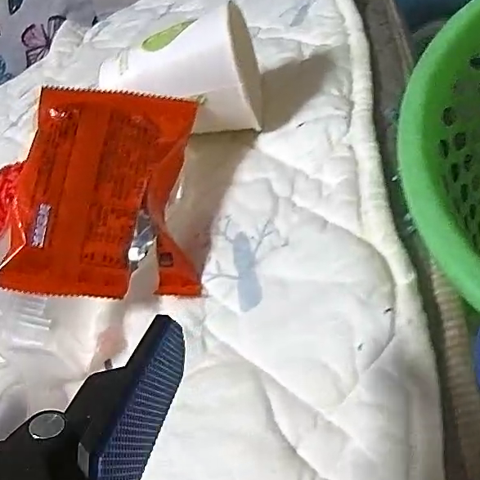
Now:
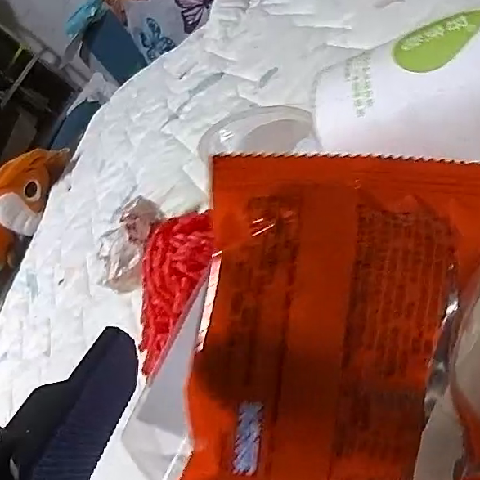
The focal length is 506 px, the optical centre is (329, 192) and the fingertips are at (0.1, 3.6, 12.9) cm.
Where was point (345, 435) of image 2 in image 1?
[93, 227]
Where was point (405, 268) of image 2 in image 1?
[131, 143]
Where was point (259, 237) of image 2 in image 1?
[60, 121]
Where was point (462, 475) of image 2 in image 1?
[161, 266]
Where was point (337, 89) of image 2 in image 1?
[111, 65]
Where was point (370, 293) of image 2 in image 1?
[112, 153]
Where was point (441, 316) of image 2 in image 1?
[148, 170]
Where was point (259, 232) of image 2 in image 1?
[60, 118]
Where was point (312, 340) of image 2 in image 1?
[79, 175]
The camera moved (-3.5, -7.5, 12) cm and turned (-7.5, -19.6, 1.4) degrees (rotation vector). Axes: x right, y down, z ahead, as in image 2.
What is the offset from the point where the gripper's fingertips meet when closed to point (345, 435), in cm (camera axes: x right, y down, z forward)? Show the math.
Match in image 1: (93, 227)
Lens distortion: large, but it has little effect on this depth
Without the rotation = (93, 227) rotated by (7.5, 19.6, -1.4) degrees = (281, 163)
Disparity in y = 163 − 435 = -272 px
Pixels from centre = 163 − 192 = -29 px
Depth = (focal length × move down − pixels from centre × move ahead) / disparity = (506 × (-7.5) − (-29) × 12) / (-272) = (-3795 − (-348)) / (-272) = -3447 / (-272) = 12.7 cm
Right of the camera ≈ 0.4 cm
Down from the camera ≈ 6.6 cm
Offset = (right, down, depth) − fingertips = (0.4, 6.6, 12.7) − (0.1, 3.6, 12.9) = (0.3, 3.0, -0.2) cm
Would closing now pinch that exact spot? no
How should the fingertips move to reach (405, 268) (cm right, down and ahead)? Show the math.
Match in image 1: (131, 143)
Lens distortion: large, but it has little effect on this depth
Without the rotation = (131, 143) rotated by (7.5, 19.6, -1.4) degrees = (310, 83)
Disparity in y = 83 − 268 = -185 px
Pixels from centre = 83 − 192 = -109 px
Depth = (focal length × move down − pixels from centre × move ahead) / disparity = (506 × (-7.5) − (-109) × 12) / (-185) = (-3795 − (-1308)) / (-185) = -2487 / (-185) = 13.4 cm
Right of the camera = (x − centre x) × depth / focal length = (405 − 329) × 13.4 / 506 = 2.0 cm
Down from the camera = (y − centre y) × depth / focal length = (268 − 192) × 13.4 / 506 = 2.0 cm
Offset = (right, down, depth) − fingertips = (2.0, 2.0, 13.4) − (0.1, 3.6, 12.9) = (1.9, -1.6, 0.5) cm
Would closing now pinch that exact spot? maybe
